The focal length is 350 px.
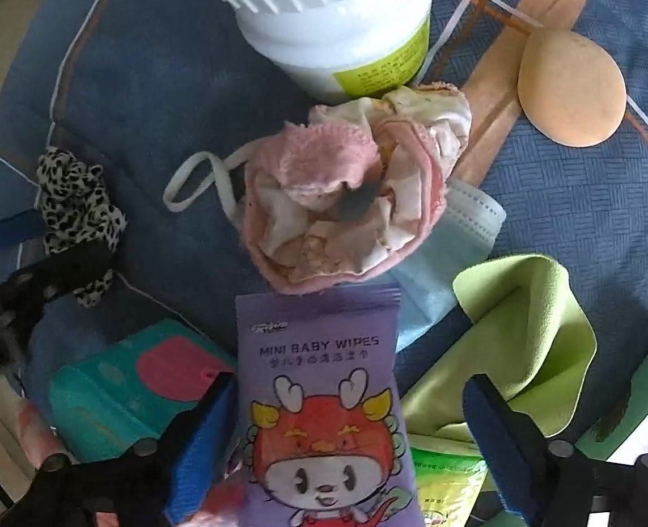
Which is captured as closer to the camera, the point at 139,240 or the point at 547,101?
the point at 547,101

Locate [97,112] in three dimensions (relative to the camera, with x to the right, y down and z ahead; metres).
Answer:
(-0.110, -0.074, 0.131)

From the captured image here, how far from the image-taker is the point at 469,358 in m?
0.118

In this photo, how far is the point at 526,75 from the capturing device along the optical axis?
0.092 meters

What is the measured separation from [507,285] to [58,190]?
0.690 ft

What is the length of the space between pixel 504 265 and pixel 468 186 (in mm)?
29

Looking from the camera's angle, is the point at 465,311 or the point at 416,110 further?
the point at 465,311

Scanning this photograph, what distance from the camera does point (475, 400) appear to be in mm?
92

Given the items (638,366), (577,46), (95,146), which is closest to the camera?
(577,46)

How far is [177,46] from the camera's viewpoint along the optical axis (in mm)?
116

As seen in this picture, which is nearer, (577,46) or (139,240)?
(577,46)

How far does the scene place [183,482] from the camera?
63mm

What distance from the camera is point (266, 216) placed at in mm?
98

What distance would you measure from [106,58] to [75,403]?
0.150 m

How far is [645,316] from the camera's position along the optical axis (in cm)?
9.6

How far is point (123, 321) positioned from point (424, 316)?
0.141 m

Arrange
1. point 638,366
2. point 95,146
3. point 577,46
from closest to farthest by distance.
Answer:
1. point 577,46
2. point 638,366
3. point 95,146

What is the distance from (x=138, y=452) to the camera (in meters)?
0.067

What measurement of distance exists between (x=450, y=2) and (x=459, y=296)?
109mm

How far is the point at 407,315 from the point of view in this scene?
0.388 feet

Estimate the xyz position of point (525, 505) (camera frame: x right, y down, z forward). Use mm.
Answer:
(44, 53, 54)

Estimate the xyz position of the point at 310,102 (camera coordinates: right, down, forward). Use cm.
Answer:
(-0.5, -5.6, 11.3)
